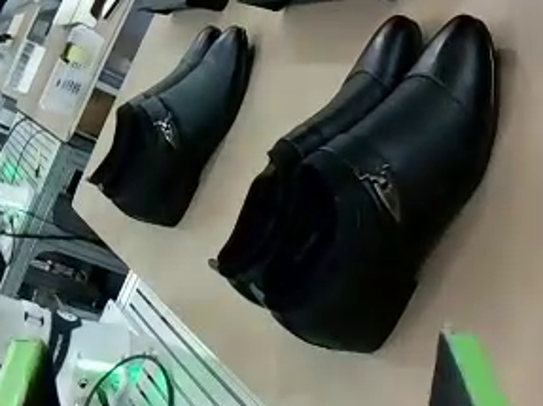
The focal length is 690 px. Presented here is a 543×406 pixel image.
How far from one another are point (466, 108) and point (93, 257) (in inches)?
73.83

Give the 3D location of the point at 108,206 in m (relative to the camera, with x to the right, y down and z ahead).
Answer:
(-0.259, 0.007, 1.074)

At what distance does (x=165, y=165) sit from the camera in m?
0.815

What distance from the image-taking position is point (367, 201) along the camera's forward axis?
0.459 m

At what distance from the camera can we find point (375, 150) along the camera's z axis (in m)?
0.472

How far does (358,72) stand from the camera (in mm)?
570

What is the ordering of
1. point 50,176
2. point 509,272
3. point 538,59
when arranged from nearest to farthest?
point 509,272 < point 538,59 < point 50,176

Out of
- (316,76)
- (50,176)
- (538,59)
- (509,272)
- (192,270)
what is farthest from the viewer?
(50,176)

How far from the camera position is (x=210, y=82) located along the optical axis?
0.833 meters

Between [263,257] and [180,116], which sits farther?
[180,116]

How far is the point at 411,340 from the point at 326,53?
0.350 m

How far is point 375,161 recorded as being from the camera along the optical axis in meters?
0.467

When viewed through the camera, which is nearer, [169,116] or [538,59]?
[538,59]

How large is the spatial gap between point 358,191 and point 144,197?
0.421 meters

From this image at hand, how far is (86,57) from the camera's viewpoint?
1.823 m

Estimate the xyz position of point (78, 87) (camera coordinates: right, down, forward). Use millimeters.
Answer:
(-526, -314, 1802)

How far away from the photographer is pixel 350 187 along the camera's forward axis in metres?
0.462

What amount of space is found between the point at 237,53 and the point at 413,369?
19.51 inches

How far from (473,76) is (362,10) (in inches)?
9.27

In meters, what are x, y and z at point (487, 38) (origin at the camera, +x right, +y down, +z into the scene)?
(0.165, -0.123, 0.493)

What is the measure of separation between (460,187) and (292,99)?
304 millimetres

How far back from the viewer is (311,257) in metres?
0.487

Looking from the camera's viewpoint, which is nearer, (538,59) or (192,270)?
(538,59)
